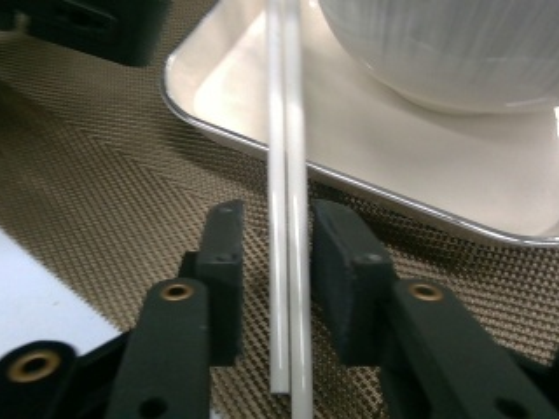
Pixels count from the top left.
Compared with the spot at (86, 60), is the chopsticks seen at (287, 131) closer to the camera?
Yes
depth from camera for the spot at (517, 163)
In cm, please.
12.9
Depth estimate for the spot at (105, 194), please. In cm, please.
13.6
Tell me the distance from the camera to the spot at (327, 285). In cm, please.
8.4
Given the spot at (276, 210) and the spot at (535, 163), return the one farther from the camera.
spot at (535, 163)
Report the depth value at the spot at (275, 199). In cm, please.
9.3
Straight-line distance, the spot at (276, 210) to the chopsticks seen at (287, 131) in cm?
2.2
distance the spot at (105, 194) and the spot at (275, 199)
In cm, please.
7.7
